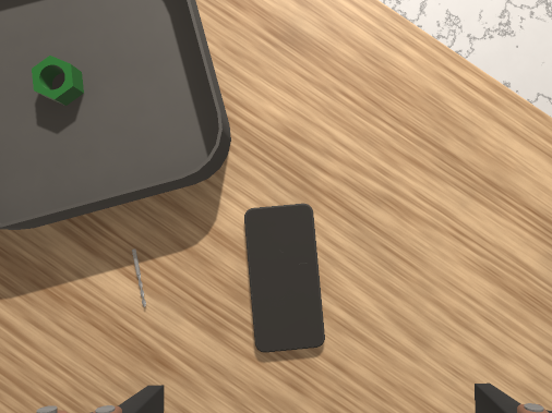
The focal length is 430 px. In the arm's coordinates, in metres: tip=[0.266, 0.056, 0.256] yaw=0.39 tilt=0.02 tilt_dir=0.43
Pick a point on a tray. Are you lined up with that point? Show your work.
Tray: pixel (32, 135)
Spot straight below the gripper: (313, 290)
Gap right in the image ≈ -0.287 m
Gap up in the image ≈ 0.158 m
Image right, in the arm's axes = (cos(yaw), sin(yaw)) = (cos(0.39), sin(0.39)) = (0.925, 0.380)
Image up, in the arm's axes = (-sin(yaw), cos(yaw)) = (-0.380, 0.925)
Move = gap right × image right + gap up × image up = -0.287 × (0.925, 0.380) + 0.158 × (-0.380, 0.925) = (-0.326, 0.037) m
Target = tip + move = (0.266, 0.056) + (-0.326, 0.037) = (-0.060, 0.093) m
Length of the move = √((-0.326)² + 0.037²) = 0.328 m
Lined up (within 0.02 m)? 0.328 ≥ 0.02, so no
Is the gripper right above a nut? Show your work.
Nut: pixel (48, 75)
Spot straight below the gripper: (313, 290)
Gap right in the image ≈ -0.267 m
Gap up in the image ≈ 0.217 m
Image right, in the arm's axes = (cos(yaw), sin(yaw)) = (cos(0.39), sin(0.39)) = (0.925, 0.380)
Image up, in the arm's axes = (-sin(yaw), cos(yaw)) = (-0.380, 0.925)
Move = gap right × image right + gap up × image up = -0.267 × (0.925, 0.380) + 0.217 × (-0.380, 0.925) = (-0.329, 0.099) m
Target = tip + move = (0.266, 0.056) + (-0.329, 0.099) = (-0.063, 0.155) m
Length of the move = √((-0.329)² + 0.099²) = 0.344 m
Lined up (within 0.02 m)? 0.344 ≥ 0.02, so no
